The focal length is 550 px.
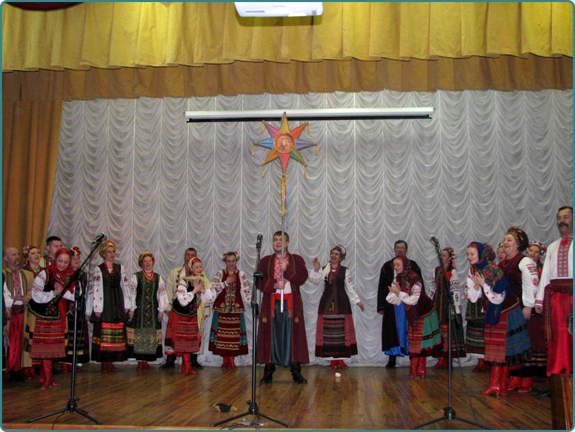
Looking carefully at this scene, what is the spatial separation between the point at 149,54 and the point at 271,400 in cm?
416

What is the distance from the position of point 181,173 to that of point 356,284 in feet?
9.14

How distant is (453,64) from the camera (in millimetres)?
6992

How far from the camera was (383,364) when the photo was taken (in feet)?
22.6

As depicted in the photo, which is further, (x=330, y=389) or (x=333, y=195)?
(x=333, y=195)

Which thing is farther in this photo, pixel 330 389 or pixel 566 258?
pixel 330 389

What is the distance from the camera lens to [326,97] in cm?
741

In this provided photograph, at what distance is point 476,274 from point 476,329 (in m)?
1.22

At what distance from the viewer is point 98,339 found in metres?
6.44

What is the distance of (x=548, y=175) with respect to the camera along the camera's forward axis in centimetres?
711

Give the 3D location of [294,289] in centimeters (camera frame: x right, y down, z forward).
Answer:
(7, 75, 570)

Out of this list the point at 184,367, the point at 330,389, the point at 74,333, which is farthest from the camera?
the point at 184,367

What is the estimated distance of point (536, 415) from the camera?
4.01 m

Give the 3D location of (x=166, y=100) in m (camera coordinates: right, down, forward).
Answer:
(-1.67, -1.60, 7.66)

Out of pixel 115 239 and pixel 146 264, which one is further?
pixel 115 239

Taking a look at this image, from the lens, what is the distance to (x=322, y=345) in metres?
6.41

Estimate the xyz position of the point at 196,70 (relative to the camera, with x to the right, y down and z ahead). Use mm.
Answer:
(-1197, -1920, 7309)

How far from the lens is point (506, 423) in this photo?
3.80 m

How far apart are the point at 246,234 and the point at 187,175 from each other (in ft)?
3.79

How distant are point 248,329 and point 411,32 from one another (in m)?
4.03

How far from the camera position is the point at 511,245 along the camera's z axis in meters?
4.67

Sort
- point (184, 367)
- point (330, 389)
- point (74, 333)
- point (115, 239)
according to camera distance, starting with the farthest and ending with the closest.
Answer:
1. point (115, 239)
2. point (184, 367)
3. point (330, 389)
4. point (74, 333)

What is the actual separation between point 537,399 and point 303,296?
318cm
